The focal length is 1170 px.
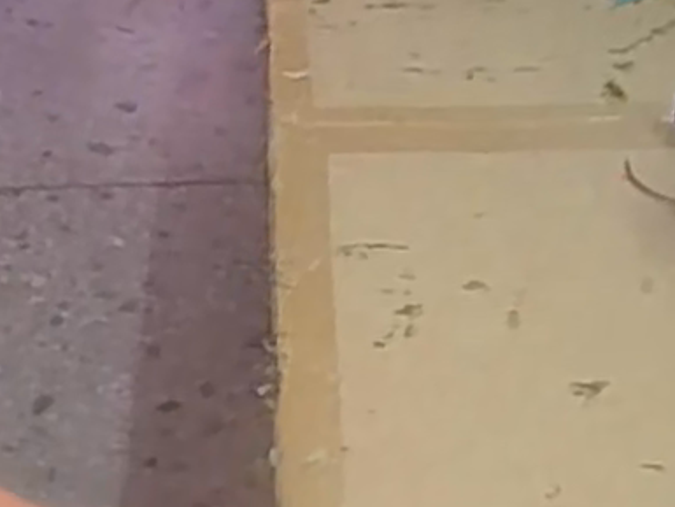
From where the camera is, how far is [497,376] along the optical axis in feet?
1.407

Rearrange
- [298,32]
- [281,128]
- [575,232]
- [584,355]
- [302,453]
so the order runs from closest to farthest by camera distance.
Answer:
[302,453] < [584,355] < [575,232] < [281,128] < [298,32]

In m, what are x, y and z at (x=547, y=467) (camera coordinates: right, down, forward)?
(0.068, 0.070, 0.392)

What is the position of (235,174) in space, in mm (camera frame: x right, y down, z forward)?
(-153, -118, 1761)

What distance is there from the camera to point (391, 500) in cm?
38.2

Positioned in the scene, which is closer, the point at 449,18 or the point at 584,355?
the point at 584,355

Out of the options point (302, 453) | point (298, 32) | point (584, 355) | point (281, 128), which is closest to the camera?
point (302, 453)

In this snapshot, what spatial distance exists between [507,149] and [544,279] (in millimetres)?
97

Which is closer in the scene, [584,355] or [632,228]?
[584,355]

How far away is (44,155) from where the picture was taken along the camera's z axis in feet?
5.938

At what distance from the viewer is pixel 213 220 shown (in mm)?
1729

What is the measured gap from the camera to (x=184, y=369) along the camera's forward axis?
1.522m

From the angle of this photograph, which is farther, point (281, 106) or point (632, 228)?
point (281, 106)

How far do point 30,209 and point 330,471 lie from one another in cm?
138.5

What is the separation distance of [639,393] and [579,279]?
0.201ft

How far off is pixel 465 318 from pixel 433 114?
14.7 centimetres

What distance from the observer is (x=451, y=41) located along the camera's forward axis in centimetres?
62.7

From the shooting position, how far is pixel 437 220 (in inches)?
19.72

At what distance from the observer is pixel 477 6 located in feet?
2.160

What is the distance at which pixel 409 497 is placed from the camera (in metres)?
0.382

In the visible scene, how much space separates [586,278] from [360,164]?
0.396 feet

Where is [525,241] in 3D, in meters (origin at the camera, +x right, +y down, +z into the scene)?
(0.075, -0.005, 0.489)

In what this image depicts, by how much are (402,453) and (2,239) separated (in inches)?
53.80
